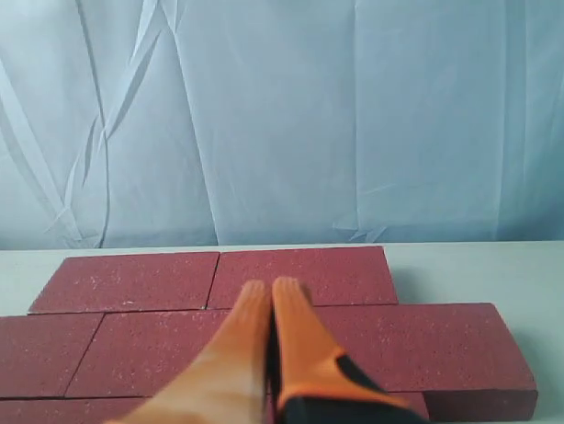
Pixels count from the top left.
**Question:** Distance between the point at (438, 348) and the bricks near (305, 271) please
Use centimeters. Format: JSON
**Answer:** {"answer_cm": 19.4}

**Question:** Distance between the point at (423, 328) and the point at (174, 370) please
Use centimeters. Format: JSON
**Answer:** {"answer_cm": 27.8}

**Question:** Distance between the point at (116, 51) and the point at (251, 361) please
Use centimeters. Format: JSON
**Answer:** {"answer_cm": 65.6}

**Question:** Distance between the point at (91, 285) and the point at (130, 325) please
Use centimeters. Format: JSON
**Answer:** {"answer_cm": 11.2}

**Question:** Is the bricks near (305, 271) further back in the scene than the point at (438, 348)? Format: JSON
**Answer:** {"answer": true}

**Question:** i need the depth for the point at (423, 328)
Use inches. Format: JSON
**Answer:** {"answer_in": 20.5}

